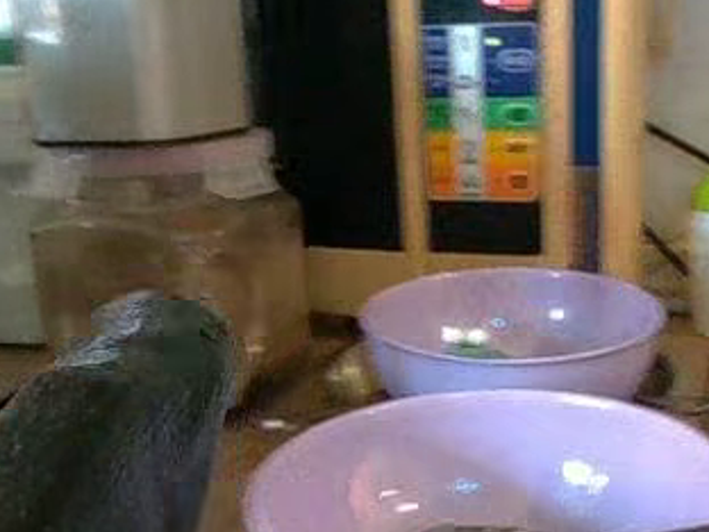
Input: Guess how far the point at (680, 133) is from the lens. Roughly is fine.
Output: approximately 63 centimeters
Input: Where along the depth axis is the point at (530, 401), counting from the camera? Roughly is fine.
Output: approximately 33 centimeters
Input: Quick one: the point at (362, 499) or the point at (3, 469), which is farther out from the camera?
Output: the point at (362, 499)
Input: What depth would a depth sensor at the camera report for the point at (339, 203)? Roughly is fine.
Output: approximately 57 centimeters
